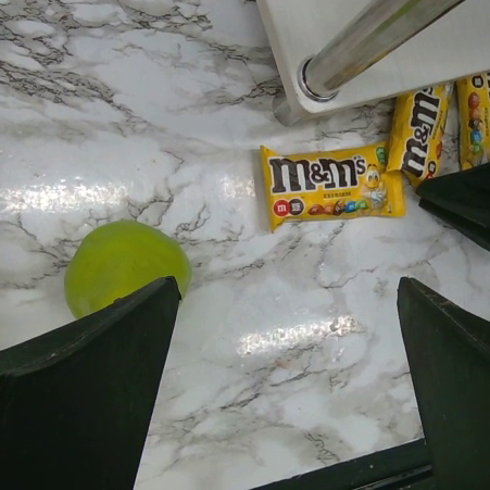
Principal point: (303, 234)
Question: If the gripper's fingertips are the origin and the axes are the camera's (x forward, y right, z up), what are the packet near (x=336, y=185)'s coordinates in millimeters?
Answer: (177, 31, 56)

